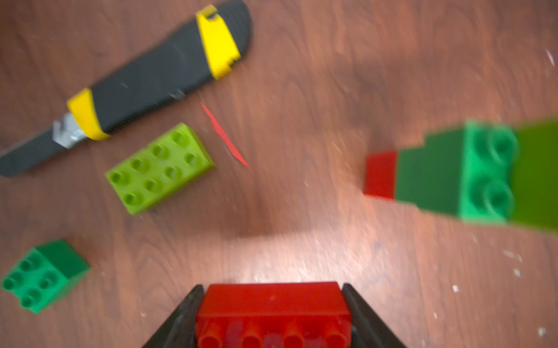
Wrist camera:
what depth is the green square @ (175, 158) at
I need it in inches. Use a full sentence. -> From where the picture was taken, the green square @ (175, 158) is about 5.4 inches away.
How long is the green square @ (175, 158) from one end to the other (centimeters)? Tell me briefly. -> Lengthwise, the green square @ (175, 158) comes in at around 6.6 centimeters.
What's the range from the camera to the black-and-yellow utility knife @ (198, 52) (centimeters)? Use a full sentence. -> From the lens, the black-and-yellow utility knife @ (198, 52) is about 13.8 centimeters away.
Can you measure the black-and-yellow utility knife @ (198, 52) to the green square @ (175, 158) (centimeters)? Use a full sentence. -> The direct distance between the black-and-yellow utility knife @ (198, 52) and the green square @ (175, 158) works out to 7.2 centimeters.
